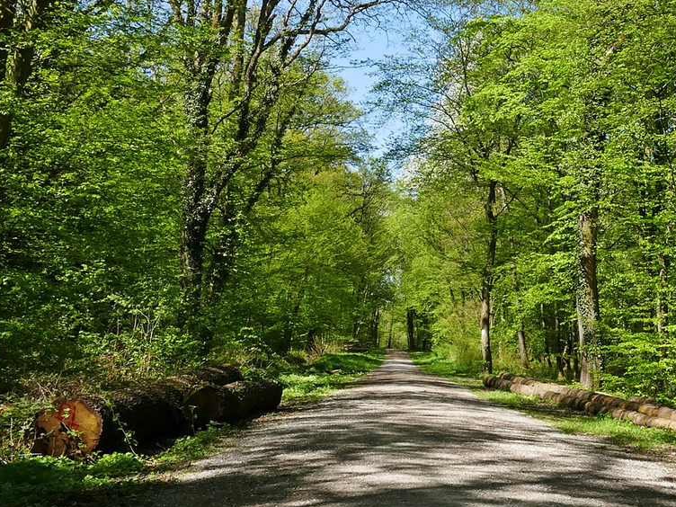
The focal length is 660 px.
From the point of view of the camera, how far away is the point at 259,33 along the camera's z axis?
1706 centimetres

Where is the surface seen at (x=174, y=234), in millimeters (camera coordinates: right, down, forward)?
(-3194, -460, 14031)

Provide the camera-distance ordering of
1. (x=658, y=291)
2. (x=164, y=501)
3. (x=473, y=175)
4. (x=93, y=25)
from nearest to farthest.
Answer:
(x=164, y=501) < (x=93, y=25) < (x=658, y=291) < (x=473, y=175)

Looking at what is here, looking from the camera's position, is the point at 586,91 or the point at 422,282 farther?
the point at 422,282

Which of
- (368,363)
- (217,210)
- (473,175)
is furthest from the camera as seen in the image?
(368,363)

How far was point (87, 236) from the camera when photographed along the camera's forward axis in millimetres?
9684

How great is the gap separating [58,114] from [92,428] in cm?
401

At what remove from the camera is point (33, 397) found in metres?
8.81

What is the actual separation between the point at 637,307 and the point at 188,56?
11.4 m

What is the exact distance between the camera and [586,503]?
6.16m

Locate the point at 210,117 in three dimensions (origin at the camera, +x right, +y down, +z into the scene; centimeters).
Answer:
(-278, -316, 1536)

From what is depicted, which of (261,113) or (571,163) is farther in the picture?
(261,113)

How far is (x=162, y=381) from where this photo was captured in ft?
34.5

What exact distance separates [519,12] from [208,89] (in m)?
13.8

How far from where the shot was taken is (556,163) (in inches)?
629

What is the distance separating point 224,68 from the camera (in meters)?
16.1

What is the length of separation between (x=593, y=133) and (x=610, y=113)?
1.32 m

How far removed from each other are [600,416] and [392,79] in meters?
15.1

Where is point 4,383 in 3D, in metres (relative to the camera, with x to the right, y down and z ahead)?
(-3.87, 1.49, 8.68)

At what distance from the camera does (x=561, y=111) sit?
1641 cm

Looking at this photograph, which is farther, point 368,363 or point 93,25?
point 368,363

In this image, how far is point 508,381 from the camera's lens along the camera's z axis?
67.2 feet

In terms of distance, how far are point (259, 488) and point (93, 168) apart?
5.10 metres
